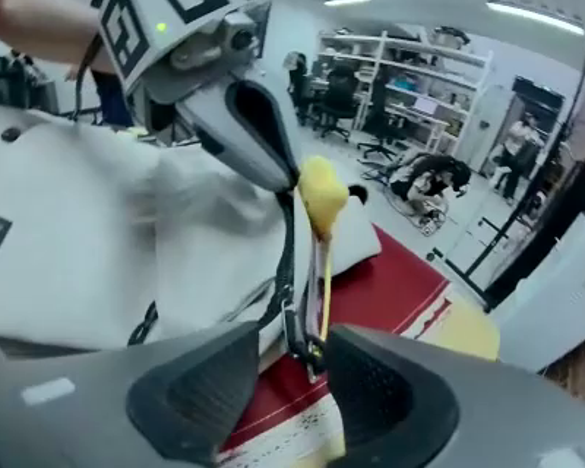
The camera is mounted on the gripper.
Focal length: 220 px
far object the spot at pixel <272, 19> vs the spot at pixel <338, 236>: the spot at pixel <272, 19>
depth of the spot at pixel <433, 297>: 0.7 feet
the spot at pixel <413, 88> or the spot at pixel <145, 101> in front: the spot at pixel <145, 101>
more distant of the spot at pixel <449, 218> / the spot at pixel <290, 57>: the spot at pixel <290, 57>
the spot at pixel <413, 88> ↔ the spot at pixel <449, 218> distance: 8.9 feet
